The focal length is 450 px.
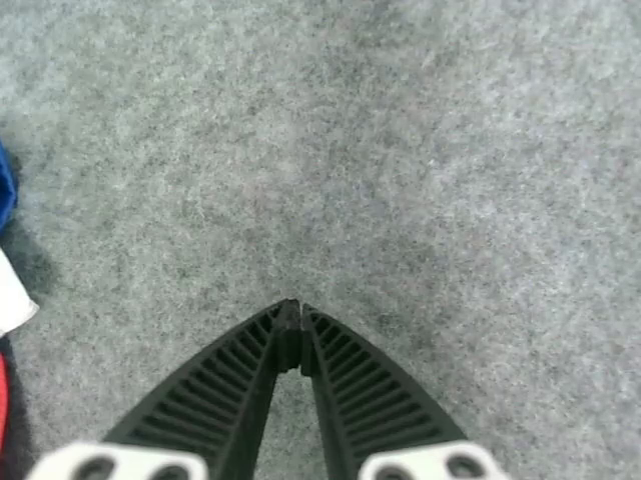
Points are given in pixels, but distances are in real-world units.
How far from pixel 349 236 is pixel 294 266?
0.063ft

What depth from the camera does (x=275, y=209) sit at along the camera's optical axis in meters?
0.143

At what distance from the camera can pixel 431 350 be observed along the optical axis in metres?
0.132

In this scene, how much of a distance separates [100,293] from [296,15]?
0.367 ft

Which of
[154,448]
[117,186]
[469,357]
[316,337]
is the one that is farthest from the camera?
[117,186]

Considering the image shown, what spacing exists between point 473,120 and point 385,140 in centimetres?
2.7

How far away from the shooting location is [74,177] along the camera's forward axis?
154 mm

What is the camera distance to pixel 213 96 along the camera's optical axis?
0.491 feet

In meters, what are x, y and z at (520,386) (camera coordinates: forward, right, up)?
(0.128, 0.054, -0.041)

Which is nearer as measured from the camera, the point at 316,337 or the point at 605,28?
the point at 316,337

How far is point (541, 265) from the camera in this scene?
0.131 metres

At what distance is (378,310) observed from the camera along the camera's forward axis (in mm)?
136

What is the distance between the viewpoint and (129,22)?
157 mm

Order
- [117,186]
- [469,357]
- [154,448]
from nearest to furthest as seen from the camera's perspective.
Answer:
[154,448] < [469,357] < [117,186]

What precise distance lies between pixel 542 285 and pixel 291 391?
0.080 m

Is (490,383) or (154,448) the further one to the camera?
(490,383)

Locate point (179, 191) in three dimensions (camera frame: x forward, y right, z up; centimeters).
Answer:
(14.9, -4.9, 1.6)

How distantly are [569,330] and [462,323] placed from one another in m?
0.029

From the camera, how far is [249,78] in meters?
0.149

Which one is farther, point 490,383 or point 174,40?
point 174,40

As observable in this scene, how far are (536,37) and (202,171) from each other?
11.2 centimetres

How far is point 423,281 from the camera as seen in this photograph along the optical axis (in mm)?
135

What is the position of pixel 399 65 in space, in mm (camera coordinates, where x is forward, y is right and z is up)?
(142, 22, 55)
